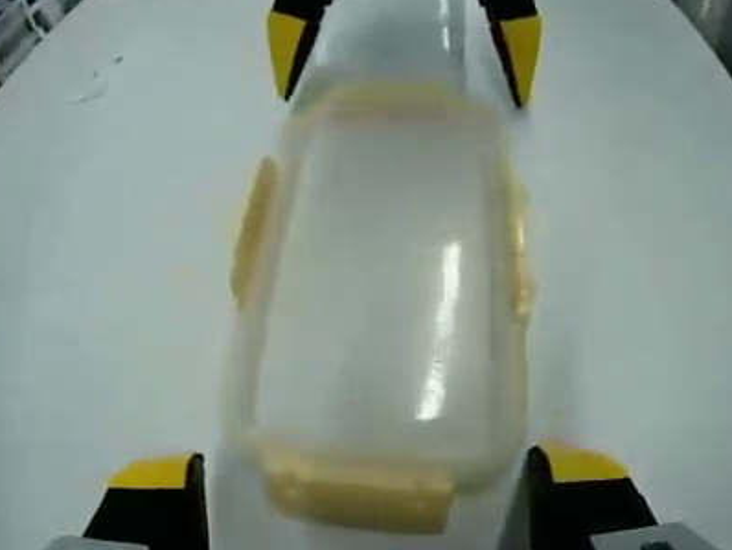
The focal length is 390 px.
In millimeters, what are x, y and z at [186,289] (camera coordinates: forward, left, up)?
(173, 86, -7)

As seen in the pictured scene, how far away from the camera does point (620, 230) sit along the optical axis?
15.0 centimetres

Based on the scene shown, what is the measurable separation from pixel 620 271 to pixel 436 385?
0.09 m

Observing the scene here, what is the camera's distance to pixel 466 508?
0.12 meters

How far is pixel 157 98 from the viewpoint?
0.26 meters

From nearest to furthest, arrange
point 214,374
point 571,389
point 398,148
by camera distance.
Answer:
point 571,389 → point 214,374 → point 398,148

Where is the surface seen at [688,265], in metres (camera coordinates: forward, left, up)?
(0.136, -0.151, 0.004)

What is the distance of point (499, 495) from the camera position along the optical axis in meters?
0.12

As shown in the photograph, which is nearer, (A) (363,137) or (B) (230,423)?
(B) (230,423)

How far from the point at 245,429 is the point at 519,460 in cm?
10.4

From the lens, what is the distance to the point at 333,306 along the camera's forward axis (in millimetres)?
156

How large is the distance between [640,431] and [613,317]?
0.159 ft

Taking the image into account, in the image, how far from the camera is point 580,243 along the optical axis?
15.1cm

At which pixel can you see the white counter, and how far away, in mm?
[46,291], 193 mm

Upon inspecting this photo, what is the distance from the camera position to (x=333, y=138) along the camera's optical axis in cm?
19.5

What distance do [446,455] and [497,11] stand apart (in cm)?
19.6

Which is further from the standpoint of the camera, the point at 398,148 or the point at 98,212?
the point at 98,212

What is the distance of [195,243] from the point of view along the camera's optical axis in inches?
7.22
